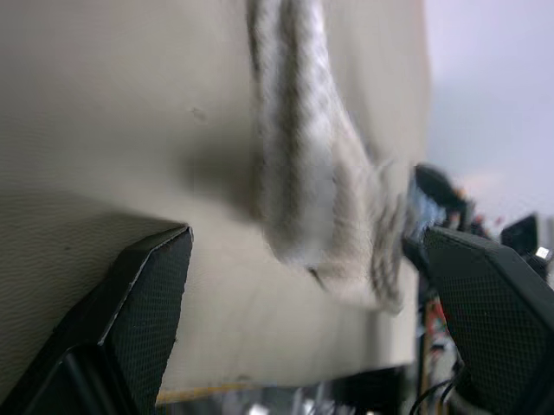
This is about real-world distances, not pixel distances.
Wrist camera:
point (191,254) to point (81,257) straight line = 3.3 cm
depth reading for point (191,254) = 10.3 cm
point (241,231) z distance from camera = 12.2 cm
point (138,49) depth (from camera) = 8.4 cm
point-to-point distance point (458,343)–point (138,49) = 10.7 cm
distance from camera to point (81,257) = 7.5 cm
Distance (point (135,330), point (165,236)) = 3.0 cm
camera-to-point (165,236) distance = 8.9 cm
